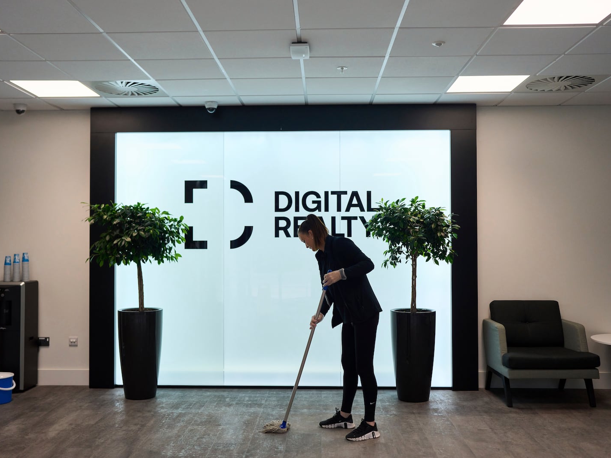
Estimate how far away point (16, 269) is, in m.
5.50
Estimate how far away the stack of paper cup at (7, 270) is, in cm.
549.2
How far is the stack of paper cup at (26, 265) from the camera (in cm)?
551.6
